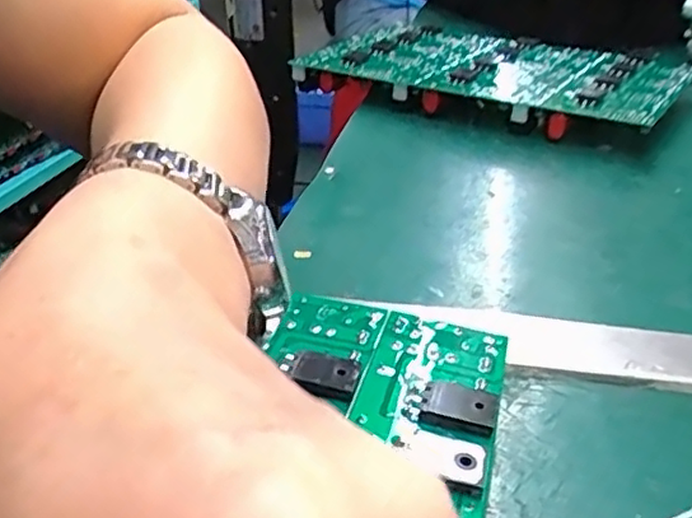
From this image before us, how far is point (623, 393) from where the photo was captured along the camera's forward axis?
0.866ft

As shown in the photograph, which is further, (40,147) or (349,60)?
(40,147)

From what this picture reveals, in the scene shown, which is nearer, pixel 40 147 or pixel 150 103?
pixel 150 103

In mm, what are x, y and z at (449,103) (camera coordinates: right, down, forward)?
(77, -115, 527)

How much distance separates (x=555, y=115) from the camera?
47.8 centimetres

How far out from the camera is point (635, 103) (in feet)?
1.644

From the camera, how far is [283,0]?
754 mm

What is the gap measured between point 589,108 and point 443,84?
0.108m

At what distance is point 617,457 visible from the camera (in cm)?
25.2

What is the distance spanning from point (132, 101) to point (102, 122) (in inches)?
0.57

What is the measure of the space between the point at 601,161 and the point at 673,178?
4.7 centimetres

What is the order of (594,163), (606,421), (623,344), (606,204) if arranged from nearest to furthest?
(606,421), (623,344), (606,204), (594,163)

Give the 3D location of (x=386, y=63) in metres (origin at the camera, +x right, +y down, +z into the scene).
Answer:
(0.033, -0.162, 0.587)

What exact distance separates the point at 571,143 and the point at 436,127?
97 mm

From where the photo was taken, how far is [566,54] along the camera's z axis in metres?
0.616

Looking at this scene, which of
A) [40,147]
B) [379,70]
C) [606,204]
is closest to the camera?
[606,204]

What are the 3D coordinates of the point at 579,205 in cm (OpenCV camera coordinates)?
(13.2, -3.0, 40.2)

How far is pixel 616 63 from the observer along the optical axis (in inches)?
23.40

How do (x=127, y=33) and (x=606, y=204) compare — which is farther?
(x=606, y=204)

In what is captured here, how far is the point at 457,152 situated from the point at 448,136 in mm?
22

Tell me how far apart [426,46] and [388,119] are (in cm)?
12.9

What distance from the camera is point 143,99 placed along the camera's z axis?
278 millimetres

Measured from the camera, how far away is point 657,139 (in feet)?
1.546
